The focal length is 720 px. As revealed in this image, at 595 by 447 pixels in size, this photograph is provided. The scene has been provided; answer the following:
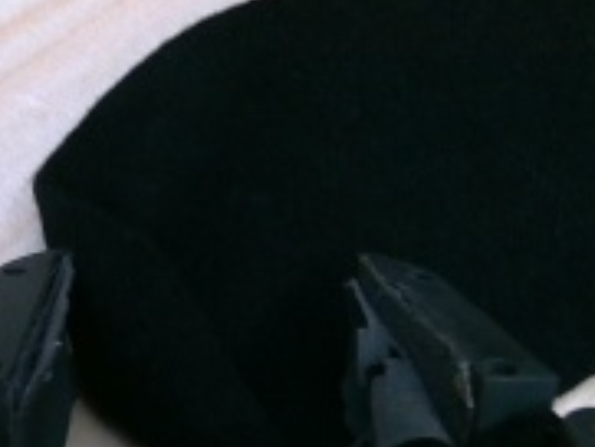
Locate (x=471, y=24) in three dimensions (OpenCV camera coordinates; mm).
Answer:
(29, -35, 137)

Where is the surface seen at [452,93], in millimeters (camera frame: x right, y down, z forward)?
(24, -20, 123)

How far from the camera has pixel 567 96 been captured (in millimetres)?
128

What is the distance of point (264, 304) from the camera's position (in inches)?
3.95

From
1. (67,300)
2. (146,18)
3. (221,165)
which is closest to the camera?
(67,300)

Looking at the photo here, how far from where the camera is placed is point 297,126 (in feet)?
0.369

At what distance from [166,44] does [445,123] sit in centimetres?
5.0

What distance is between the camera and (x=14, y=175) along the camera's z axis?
0.374 ft

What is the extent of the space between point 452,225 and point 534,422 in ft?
0.142

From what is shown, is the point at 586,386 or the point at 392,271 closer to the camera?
the point at 392,271

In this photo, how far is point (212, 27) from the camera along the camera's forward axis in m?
0.125

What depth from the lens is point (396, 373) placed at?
8.5 centimetres

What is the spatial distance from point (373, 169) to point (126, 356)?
0.047 meters

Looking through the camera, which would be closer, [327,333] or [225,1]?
[327,333]

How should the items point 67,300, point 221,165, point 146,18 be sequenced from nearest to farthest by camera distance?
1. point 67,300
2. point 221,165
3. point 146,18

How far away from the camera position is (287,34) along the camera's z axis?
124mm

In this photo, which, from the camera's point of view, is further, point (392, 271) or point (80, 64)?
point (80, 64)

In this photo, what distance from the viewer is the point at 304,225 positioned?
106mm

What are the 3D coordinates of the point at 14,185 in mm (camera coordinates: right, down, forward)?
(-47, -7, 113)

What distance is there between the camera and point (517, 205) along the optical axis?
0.115 meters

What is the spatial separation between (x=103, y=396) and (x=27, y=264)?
0.020 meters

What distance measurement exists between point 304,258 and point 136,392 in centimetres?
3.1
